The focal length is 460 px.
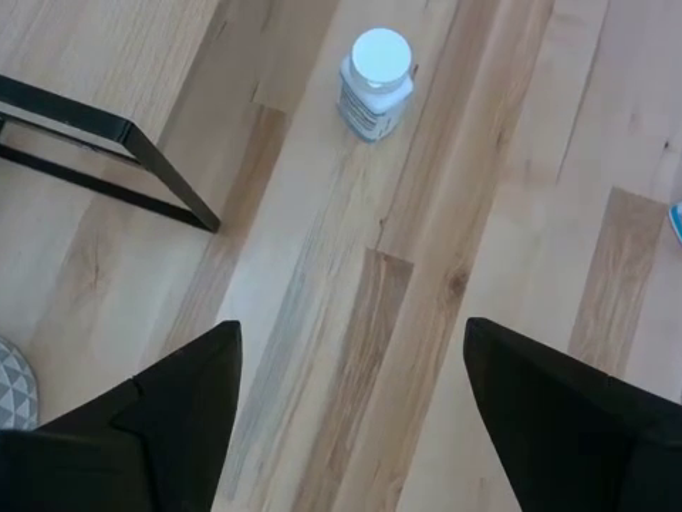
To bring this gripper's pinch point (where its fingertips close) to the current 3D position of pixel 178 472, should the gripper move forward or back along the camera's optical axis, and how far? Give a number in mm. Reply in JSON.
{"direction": "back", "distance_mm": 42}

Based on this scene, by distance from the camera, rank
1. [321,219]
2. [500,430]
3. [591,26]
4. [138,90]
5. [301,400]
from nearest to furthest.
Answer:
[500,430] < [138,90] < [301,400] < [321,219] < [591,26]

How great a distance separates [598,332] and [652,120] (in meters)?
0.184

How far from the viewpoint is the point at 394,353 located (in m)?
0.356

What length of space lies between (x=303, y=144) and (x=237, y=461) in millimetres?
252

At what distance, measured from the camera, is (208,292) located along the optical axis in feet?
1.163

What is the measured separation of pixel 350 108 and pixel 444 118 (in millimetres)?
87

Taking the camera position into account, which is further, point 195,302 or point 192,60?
point 195,302

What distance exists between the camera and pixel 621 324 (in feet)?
1.215

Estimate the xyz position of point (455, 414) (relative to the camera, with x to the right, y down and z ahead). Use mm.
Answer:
(86, 120, 352)

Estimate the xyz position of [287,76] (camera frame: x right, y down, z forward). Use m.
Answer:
(-0.046, -0.152, 0.387)

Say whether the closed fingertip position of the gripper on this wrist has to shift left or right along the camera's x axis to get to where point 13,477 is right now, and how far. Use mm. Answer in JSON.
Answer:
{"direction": "left", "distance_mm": 29}

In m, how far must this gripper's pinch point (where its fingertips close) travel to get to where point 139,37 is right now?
0.205

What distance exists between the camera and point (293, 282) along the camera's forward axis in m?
0.360

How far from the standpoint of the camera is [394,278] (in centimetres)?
36.5

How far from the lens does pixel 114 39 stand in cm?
22.6

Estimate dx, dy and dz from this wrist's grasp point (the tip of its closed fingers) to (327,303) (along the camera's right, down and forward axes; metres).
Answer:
(-0.014, 0.017, 0.249)

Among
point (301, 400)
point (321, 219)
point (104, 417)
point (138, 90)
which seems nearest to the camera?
point (104, 417)

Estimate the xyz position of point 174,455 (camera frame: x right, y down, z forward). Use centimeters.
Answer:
(-2.5, 3.0, 6.6)

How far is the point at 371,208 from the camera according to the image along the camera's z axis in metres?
0.373

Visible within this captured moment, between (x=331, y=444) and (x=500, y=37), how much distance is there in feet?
1.190

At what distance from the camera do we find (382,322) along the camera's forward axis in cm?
35.9

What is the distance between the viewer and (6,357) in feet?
1.017

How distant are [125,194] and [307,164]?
0.150 m

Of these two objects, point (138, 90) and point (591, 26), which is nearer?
point (138, 90)

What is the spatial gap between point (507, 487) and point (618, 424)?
332 mm

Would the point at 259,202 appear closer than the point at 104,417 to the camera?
No
